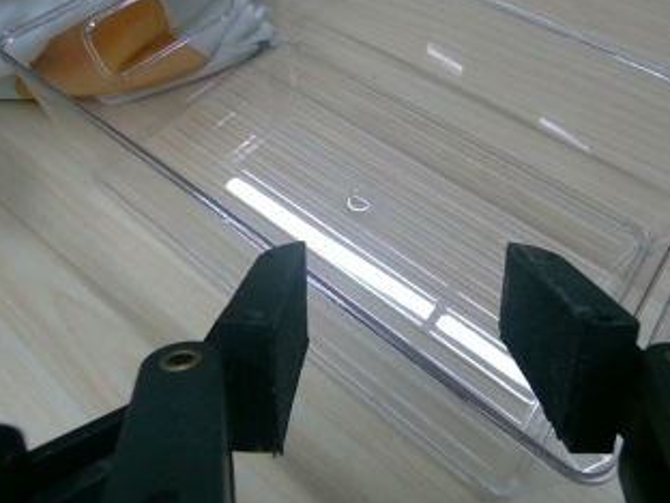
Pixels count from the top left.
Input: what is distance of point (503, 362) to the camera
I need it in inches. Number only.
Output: 7.5
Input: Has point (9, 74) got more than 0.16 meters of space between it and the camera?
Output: yes
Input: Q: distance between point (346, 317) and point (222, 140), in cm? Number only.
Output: 12.9
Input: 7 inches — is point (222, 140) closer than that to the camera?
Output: no
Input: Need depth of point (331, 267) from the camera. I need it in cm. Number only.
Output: 22.0
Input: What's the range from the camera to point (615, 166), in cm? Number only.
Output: 24.5
